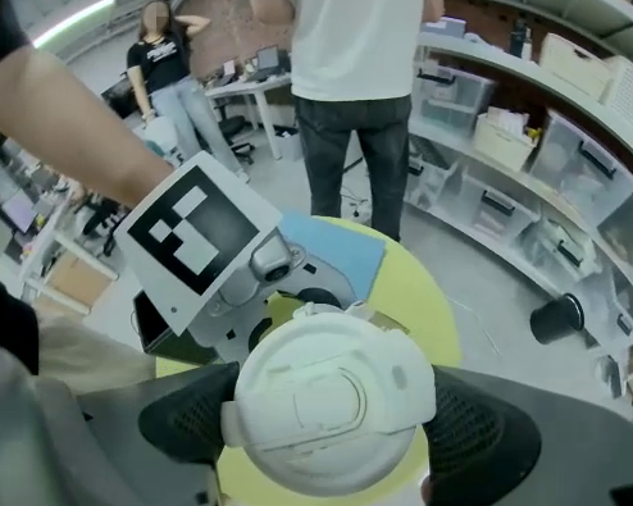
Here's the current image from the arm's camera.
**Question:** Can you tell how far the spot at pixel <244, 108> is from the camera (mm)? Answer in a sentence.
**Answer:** The camera is separated from the spot at pixel <244, 108> by 2438 mm.

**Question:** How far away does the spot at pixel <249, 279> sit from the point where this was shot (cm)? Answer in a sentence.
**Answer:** The distance from the camera to the spot at pixel <249, 279> is 13.6 cm.

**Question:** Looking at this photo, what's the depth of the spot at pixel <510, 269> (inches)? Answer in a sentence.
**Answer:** Measured from the camera, the spot at pixel <510, 269> is 34.8 in away.

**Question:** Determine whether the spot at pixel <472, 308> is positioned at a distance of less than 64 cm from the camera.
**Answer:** No

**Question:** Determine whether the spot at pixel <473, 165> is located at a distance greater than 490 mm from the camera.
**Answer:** Yes

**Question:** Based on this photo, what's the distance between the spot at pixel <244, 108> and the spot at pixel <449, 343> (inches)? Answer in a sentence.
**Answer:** Measured point to point, the spot at pixel <244, 108> and the spot at pixel <449, 343> are 133.5 in apart.

